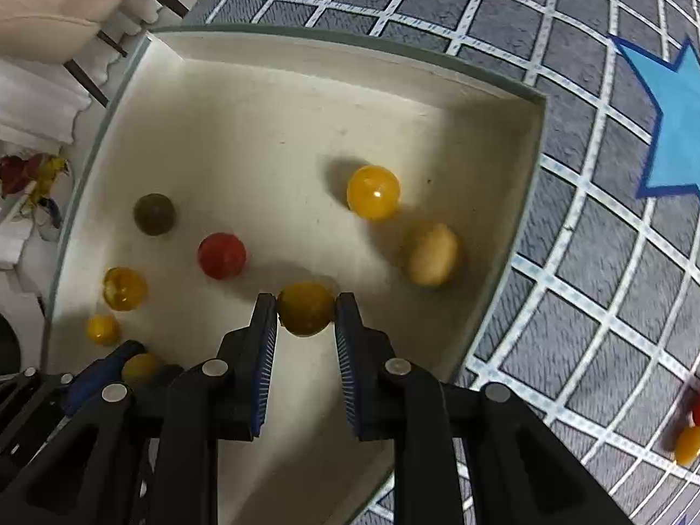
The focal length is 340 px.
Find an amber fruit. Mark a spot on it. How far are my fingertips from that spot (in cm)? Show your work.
Where the fingertips would meet: pixel (305, 312), depth ≈ 12.9 cm
Amber fruit: pixel (305, 309), depth ≈ 11.8 cm
Ahead = object depth - fingertip depth = 11.8 - 12.9 = -1.1 cm
Right of the fingertips ≈ 0.0 cm
Down from the fingertips ≈ -0.4 cm
Total distance = sqrt(ahead^2 + right^2 + down^2) = sqrt((-1.1)^2 + 0.0^2 + (-0.4)^2) = 1.2 cm
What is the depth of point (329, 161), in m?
0.144
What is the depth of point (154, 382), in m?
0.139
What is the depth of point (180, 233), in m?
0.168
